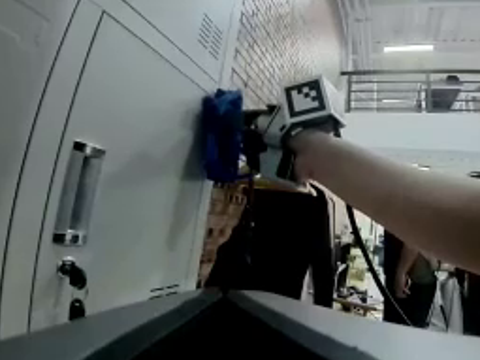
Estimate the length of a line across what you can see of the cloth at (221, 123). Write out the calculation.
Real size ≈ 16.1 cm
Endpoints: (221, 89), (221, 183)
Size in the image = 183 - 89 = 94 px
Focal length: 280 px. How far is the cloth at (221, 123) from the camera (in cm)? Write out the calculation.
Distance from the camera = focal length × real size / size in the image = 280 × 16.1 / 94 = 48.0 cm
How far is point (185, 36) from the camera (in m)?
0.417
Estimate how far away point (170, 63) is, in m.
0.389
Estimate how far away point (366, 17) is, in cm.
444.7
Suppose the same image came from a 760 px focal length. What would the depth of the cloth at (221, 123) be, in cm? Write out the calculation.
Distance from the camera = focal length × real size / size in the image = 760 × 16.1 / 94 = 130.2 cm
